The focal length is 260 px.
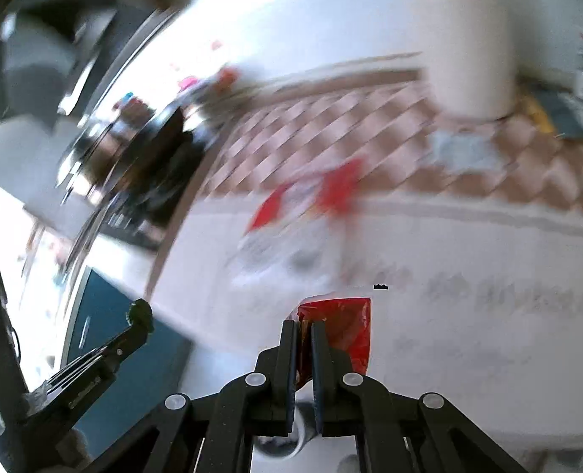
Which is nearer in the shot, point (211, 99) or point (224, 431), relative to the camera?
point (224, 431)

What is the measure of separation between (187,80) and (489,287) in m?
0.800

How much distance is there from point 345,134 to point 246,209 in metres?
0.197

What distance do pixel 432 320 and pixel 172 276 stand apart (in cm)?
40.7

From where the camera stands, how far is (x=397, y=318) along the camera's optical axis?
22.5 cm

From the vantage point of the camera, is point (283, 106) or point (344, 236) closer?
point (344, 236)

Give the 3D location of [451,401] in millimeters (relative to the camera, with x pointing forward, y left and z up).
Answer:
(160, -138, -140)

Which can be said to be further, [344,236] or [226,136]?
[226,136]

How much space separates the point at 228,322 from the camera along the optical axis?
12.70 inches

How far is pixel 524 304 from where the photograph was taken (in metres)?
0.161

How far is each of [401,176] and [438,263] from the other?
0.401ft

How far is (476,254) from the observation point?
8.23 inches

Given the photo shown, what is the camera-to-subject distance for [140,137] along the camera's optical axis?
2.088 feet

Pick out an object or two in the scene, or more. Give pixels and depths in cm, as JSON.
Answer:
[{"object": "patterned tablecloth", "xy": [495, 236], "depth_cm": 20.4}, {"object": "red wrapper", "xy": [343, 329], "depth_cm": 12.4}]

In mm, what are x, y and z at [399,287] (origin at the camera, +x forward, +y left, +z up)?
(238, -105, -49)

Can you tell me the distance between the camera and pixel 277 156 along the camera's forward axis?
44.2cm

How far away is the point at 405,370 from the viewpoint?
0.646ft

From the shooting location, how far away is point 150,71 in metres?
0.582
